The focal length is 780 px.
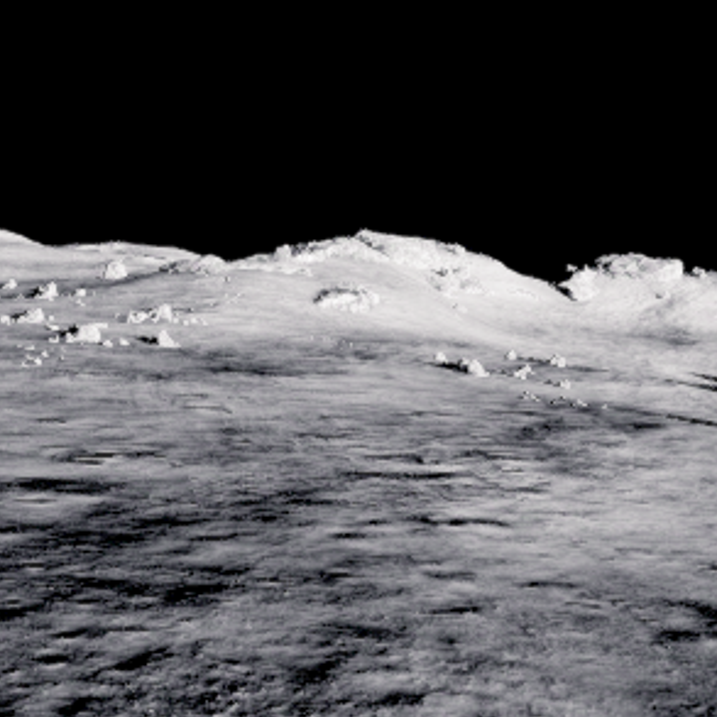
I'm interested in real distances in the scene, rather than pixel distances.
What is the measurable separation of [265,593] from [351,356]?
53.2 metres

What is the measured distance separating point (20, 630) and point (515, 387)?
50735mm

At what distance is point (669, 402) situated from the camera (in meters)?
64.8

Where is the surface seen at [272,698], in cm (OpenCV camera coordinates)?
(-104, 398, 901)

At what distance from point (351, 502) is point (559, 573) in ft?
18.1

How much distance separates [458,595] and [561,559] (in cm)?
427

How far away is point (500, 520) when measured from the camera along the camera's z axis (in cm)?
2031

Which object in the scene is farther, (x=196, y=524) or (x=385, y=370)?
(x=385, y=370)

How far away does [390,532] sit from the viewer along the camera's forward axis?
17.7 m

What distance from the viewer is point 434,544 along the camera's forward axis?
17173 mm

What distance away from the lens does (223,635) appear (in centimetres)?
1059

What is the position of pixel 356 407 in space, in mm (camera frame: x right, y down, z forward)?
(-358, 2372, 36596)

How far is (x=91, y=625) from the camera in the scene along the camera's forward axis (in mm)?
10148

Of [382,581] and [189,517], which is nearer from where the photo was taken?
[382,581]

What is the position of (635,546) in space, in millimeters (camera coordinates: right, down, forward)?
(6231, 4454, 19533)

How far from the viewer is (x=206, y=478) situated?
67.1 ft

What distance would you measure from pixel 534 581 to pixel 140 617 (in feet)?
26.4

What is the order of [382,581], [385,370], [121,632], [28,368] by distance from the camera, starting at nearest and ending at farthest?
1. [121,632]
2. [382,581]
3. [28,368]
4. [385,370]

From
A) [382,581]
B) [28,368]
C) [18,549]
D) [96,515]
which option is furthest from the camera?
[28,368]

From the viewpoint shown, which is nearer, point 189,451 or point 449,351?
point 189,451

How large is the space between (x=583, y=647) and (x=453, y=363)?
57.5 meters

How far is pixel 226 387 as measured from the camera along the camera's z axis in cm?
3833

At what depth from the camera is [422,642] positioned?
11607 mm
